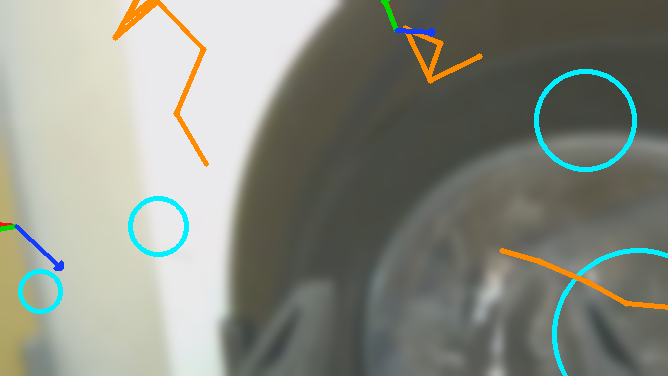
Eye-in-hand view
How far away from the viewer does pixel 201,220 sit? Estimated at 39.9 cm.
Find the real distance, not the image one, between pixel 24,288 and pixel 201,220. Looks like 79.2 cm.
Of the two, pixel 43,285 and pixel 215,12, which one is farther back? Pixel 43,285 is the more distant one.
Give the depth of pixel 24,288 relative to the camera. That's 104.7 cm.
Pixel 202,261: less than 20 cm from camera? no
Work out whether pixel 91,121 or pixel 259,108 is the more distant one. Pixel 91,121 is further away.
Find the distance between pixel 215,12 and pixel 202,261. 15.9 cm
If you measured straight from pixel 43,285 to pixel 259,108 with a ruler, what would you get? It's about 86.8 cm.
